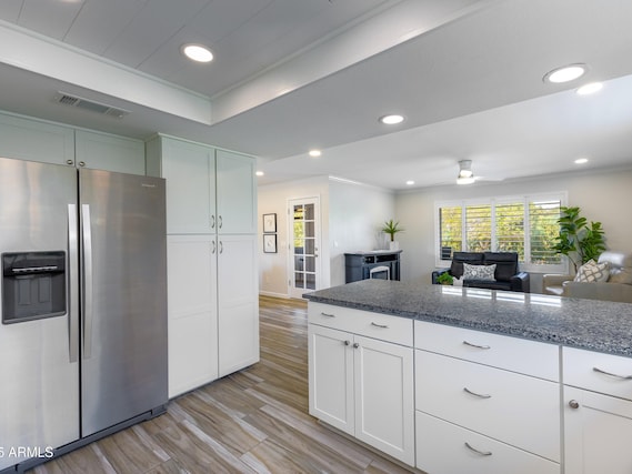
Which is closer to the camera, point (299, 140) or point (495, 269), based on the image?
point (299, 140)

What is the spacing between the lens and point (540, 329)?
4.13 feet

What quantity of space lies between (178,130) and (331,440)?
246 centimetres

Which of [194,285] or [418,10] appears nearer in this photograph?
[418,10]

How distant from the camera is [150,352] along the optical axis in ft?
7.42

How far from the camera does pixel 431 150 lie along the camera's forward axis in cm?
387

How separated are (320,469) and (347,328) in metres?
0.78

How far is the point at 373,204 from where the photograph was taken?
6.93 m

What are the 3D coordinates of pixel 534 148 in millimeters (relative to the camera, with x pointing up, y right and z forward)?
(1118, 2758, 3733)

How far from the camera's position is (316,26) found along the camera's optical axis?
1476 mm

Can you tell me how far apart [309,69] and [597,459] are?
7.02 ft

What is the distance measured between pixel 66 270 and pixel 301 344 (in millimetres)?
2457

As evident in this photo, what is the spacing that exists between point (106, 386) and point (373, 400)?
68.0 inches

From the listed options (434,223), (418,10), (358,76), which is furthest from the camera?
(434,223)

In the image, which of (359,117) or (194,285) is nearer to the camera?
(359,117)

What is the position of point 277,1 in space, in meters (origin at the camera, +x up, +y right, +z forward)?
(1.01, -0.16, 1.32)

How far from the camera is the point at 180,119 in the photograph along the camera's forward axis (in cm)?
219

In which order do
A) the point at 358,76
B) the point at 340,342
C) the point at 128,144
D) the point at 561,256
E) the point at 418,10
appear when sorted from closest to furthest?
the point at 418,10 → the point at 358,76 → the point at 340,342 → the point at 128,144 → the point at 561,256

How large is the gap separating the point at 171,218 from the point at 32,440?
155cm

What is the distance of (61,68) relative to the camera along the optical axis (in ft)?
5.43

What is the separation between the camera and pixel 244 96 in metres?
2.02

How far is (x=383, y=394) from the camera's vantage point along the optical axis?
5.64ft

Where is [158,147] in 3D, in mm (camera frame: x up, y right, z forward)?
(722, -1257, 2515)
